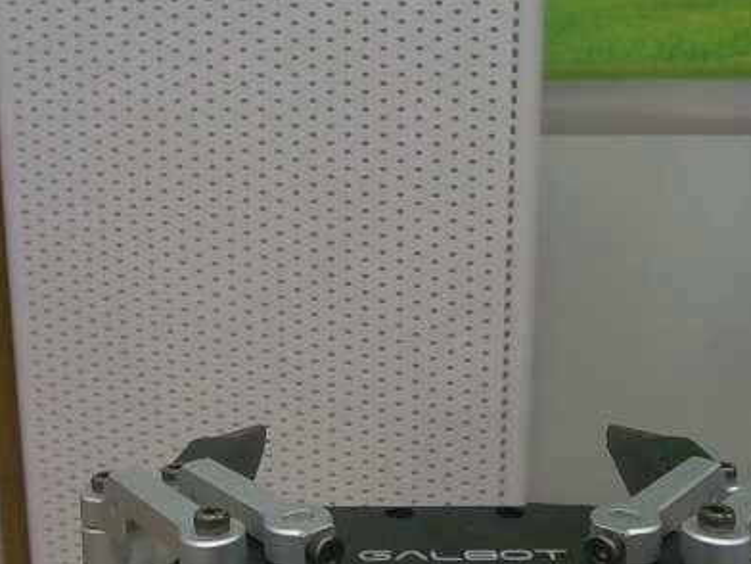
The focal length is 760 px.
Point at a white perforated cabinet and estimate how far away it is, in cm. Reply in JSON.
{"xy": [253, 200], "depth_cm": 74.7}
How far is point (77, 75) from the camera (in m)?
0.754
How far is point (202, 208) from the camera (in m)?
0.756
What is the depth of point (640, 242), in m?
1.206
